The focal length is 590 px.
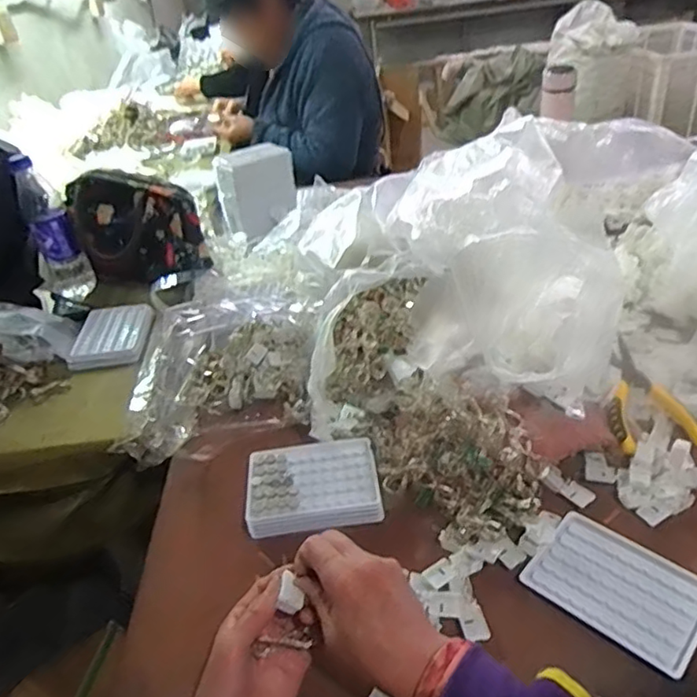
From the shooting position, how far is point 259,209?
116.7 centimetres

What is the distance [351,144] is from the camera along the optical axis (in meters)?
1.592

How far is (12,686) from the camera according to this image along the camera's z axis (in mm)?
923

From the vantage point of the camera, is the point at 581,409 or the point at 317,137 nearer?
the point at 581,409

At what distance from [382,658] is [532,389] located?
1.121 feet

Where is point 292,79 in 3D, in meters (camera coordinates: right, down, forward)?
(-0.146, -0.701, 1.540)

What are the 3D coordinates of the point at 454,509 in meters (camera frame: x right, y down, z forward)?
(0.102, 0.155, 0.570)

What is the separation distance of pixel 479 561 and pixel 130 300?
2.277ft

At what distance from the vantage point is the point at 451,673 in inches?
14.50

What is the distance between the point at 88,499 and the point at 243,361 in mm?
252

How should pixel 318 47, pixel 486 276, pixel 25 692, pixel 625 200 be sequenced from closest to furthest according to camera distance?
pixel 486 276 < pixel 25 692 < pixel 625 200 < pixel 318 47

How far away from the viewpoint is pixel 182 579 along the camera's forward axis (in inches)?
22.01

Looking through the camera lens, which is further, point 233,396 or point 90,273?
point 90,273

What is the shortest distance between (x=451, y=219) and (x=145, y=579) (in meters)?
0.454

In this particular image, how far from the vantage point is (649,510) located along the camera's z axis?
0.554 meters

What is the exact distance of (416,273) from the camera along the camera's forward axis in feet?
2.193

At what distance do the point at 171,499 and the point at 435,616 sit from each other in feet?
1.017

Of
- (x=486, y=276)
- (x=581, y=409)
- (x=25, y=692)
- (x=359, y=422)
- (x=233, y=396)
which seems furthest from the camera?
(x=25, y=692)

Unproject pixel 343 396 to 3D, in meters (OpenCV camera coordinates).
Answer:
(-0.006, 0.060, 0.731)

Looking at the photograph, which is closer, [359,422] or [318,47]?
[359,422]

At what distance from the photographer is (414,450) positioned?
2.003ft

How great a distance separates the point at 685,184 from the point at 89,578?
1.130 m

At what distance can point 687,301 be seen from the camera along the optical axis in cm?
77.9
